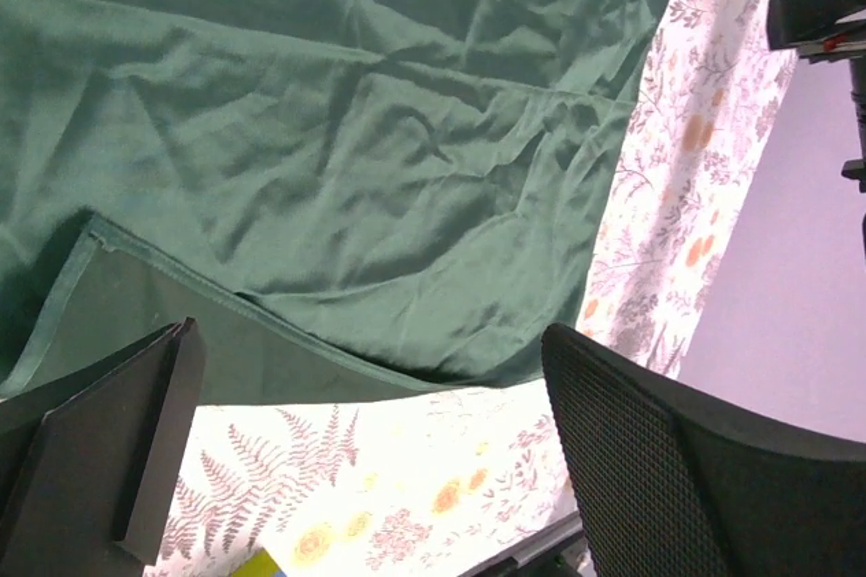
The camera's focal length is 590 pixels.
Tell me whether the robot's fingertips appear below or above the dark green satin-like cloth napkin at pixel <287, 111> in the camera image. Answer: The robot's fingertips appear below the dark green satin-like cloth napkin at pixel <287, 111> in the camera image.
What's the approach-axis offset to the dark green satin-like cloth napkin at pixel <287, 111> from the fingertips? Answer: 15.2 cm more.
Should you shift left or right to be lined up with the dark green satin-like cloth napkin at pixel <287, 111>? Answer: I'm going with left.
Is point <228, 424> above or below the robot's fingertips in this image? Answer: In the image, point <228, 424> is below the robot's fingertips.
